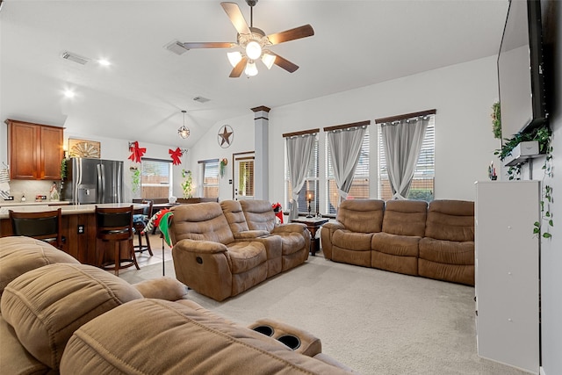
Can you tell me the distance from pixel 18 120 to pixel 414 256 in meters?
7.80

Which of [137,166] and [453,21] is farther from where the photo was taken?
[137,166]

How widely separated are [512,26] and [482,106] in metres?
2.43

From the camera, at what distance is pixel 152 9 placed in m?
3.05

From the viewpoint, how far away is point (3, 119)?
210 inches

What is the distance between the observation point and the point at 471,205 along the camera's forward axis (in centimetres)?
365

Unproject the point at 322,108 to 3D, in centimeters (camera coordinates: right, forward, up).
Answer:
(89, 566, 169)

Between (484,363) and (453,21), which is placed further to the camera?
(453,21)

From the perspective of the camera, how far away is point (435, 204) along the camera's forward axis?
395 cm

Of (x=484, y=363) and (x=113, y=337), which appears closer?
(x=113, y=337)

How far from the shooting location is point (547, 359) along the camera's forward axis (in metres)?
1.66

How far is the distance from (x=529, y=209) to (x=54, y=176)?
7.87m

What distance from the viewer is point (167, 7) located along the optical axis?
3020 millimetres

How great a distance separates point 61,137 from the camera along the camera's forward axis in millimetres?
5961

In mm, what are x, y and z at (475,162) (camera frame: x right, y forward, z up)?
(3035, 4121, 384)

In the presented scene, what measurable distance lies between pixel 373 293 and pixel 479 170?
106 inches

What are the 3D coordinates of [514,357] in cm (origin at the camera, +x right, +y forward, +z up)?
(164, 186, -120)

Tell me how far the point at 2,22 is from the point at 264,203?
4172 millimetres

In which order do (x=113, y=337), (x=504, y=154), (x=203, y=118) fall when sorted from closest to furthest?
1. (x=113, y=337)
2. (x=504, y=154)
3. (x=203, y=118)

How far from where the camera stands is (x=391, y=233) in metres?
4.11

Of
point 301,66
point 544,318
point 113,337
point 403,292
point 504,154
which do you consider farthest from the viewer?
point 301,66

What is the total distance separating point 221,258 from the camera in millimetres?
2807

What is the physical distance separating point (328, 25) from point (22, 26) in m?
3.95
